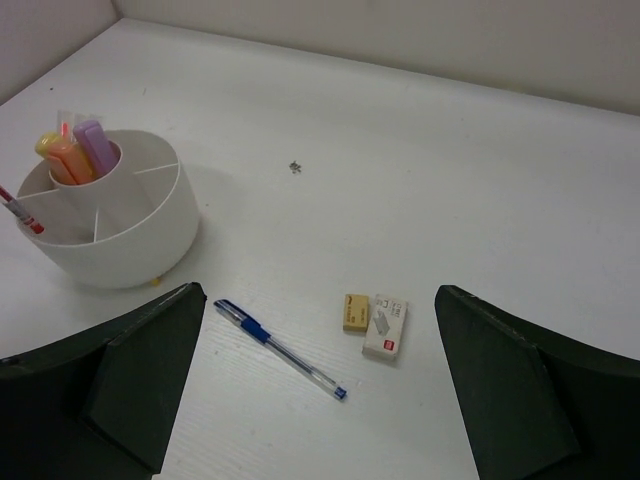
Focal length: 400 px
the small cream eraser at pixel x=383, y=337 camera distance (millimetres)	341
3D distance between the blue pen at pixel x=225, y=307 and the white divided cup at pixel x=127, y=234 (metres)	0.109
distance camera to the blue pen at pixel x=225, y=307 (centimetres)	37.2
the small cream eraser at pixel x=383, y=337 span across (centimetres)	2.8
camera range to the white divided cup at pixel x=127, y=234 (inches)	12.7
